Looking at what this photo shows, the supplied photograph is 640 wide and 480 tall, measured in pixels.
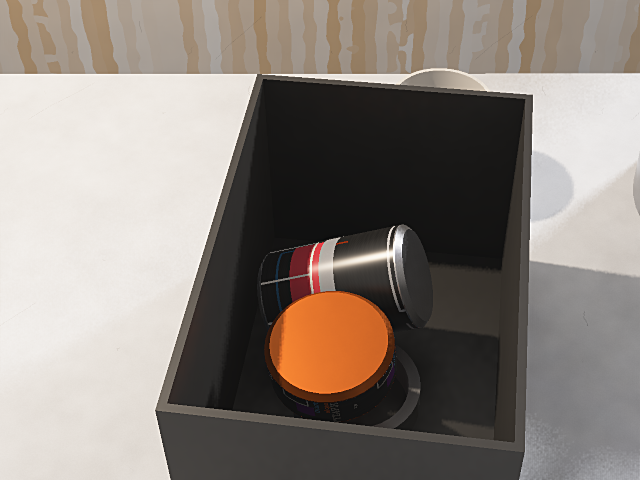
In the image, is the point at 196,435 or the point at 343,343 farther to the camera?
the point at 343,343

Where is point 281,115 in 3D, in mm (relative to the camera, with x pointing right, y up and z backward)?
(-29, 93, -823)

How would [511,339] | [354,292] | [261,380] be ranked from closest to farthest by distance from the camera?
[511,339], [354,292], [261,380]

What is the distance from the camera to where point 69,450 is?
78.3 centimetres

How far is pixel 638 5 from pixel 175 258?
747 millimetres

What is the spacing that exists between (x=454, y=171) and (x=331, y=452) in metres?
0.304

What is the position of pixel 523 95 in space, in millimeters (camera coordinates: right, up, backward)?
(145, 103, -781)

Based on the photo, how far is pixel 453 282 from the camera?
882 millimetres

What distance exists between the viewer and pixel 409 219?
34.72 inches

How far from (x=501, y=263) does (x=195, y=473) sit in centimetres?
35.6

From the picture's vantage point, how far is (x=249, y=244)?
0.808m

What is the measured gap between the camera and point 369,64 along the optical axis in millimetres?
1434

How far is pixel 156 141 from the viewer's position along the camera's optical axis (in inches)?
39.90

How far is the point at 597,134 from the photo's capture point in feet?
3.305

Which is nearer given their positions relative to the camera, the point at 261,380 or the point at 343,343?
the point at 343,343

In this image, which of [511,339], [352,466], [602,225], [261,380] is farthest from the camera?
[602,225]

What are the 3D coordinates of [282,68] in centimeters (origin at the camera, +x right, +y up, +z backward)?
(-4.9, 22.5, -144.2)

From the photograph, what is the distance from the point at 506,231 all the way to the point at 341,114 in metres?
0.167

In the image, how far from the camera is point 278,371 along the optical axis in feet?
2.292

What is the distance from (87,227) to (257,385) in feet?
0.750

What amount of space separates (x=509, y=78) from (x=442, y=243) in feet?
0.816

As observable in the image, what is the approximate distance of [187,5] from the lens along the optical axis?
1.375 metres

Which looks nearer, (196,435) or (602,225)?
(196,435)
